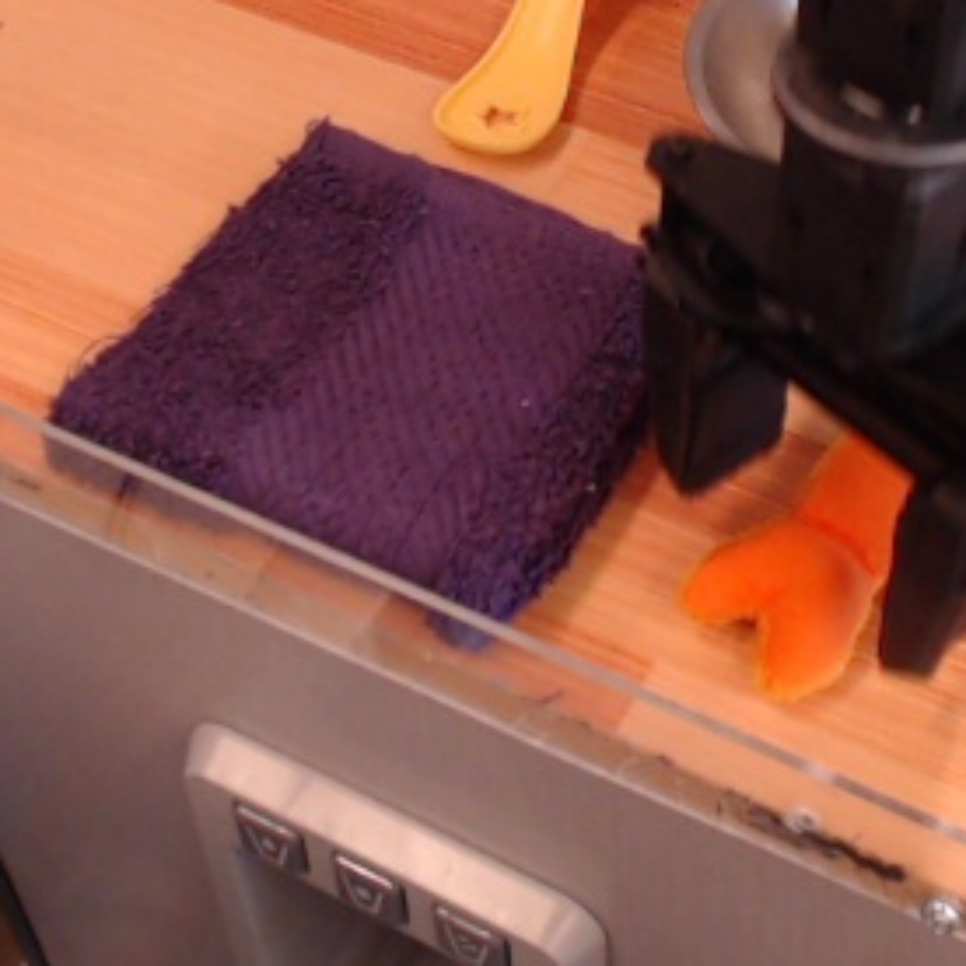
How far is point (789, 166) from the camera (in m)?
0.337
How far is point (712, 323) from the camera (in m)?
0.375
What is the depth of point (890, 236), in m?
0.324
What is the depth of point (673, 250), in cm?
37.9
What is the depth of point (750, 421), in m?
0.405
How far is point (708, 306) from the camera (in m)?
0.374
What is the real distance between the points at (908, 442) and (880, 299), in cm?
3.3
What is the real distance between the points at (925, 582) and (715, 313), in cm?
6.0
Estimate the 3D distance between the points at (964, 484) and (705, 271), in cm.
6.3
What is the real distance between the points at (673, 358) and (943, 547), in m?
0.065
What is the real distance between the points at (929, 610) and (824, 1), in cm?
10.7
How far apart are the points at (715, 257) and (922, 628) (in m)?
0.073
